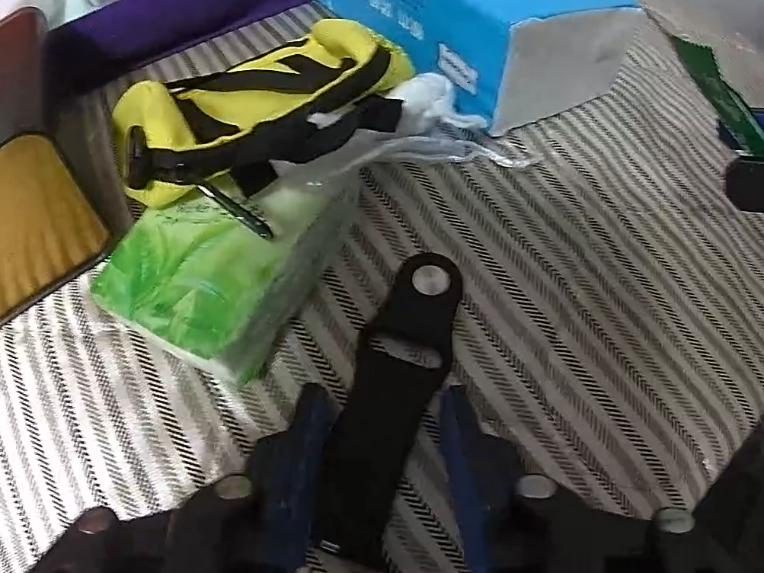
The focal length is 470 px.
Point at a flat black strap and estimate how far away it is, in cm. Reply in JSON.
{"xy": [391, 382], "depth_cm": 12.9}
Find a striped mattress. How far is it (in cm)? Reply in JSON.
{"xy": [581, 298], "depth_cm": 14.8}
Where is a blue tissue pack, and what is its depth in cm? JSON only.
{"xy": [458, 1], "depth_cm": 14.2}
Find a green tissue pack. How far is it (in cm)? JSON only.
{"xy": [215, 268], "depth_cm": 11.4}
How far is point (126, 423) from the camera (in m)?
0.119
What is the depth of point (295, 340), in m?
0.136
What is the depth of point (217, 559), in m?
0.059
